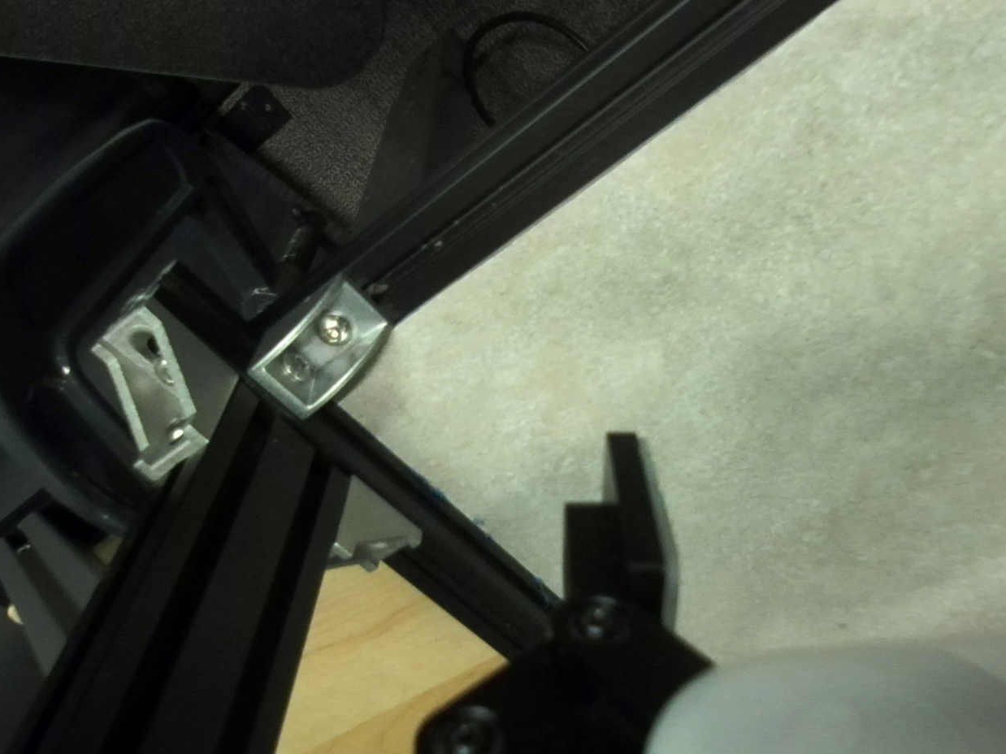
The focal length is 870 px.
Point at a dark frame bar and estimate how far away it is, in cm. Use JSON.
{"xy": [165, 650], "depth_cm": 16.2}
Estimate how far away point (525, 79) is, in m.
1.059
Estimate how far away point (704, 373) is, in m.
0.242
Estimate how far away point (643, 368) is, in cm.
24.1
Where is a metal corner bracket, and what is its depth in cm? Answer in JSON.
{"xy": [322, 346], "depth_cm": 22.7}
